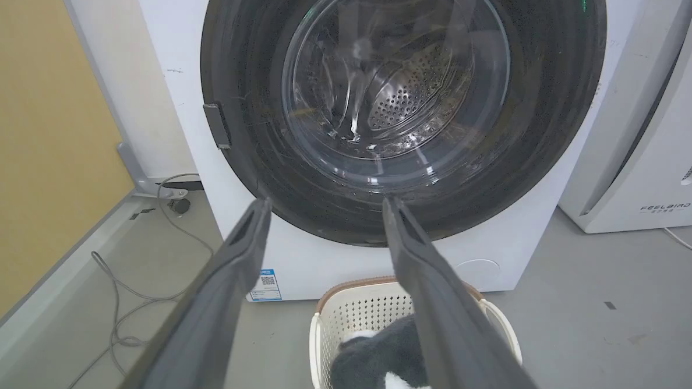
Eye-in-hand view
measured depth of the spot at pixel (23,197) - 62 cm.
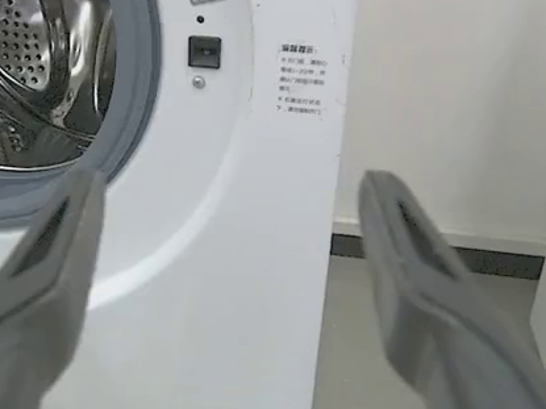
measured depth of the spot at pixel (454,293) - 9 cm.
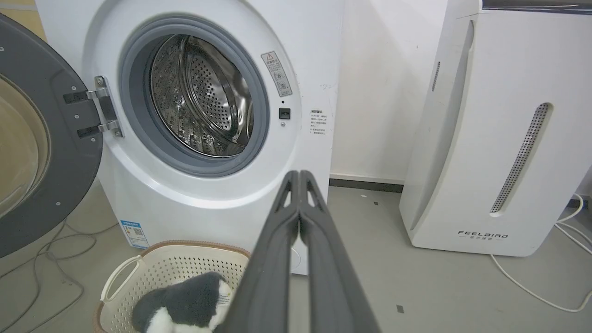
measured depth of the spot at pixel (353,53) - 81 cm.
